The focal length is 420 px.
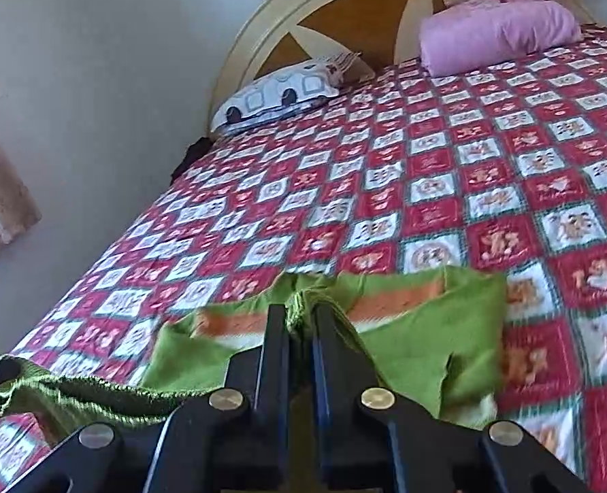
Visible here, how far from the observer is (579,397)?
0.861 feet

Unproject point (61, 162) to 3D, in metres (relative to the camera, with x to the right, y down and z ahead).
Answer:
(-1.153, -0.378, 1.731)

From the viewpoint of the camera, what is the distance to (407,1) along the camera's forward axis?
147.7 centimetres

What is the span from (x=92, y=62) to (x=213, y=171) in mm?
1311

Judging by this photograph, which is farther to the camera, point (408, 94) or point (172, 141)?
point (172, 141)

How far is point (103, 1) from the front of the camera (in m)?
1.851

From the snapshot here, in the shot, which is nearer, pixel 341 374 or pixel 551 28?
pixel 341 374

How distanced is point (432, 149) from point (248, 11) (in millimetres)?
1418

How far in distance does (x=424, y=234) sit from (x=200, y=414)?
0.511 meters

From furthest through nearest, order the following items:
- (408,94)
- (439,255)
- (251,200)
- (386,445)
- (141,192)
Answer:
(141,192) > (408,94) > (251,200) > (439,255) > (386,445)

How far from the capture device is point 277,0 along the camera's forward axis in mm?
1627

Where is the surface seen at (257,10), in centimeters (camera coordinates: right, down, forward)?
(-20.6, -106.4, 167.6)

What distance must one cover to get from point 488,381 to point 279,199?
2.164 ft

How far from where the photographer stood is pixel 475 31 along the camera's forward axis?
1.091 m

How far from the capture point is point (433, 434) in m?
0.070

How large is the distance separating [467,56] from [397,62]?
576 millimetres

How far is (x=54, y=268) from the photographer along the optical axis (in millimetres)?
1642

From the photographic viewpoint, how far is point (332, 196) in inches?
31.57

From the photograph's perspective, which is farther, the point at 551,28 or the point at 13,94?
the point at 13,94

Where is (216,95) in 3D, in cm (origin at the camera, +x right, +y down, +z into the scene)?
(-44.0, -75.4, 198.0)

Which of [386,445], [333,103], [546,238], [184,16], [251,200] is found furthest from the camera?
[184,16]

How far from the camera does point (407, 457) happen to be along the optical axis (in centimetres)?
6.5

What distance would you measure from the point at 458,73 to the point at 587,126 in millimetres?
635
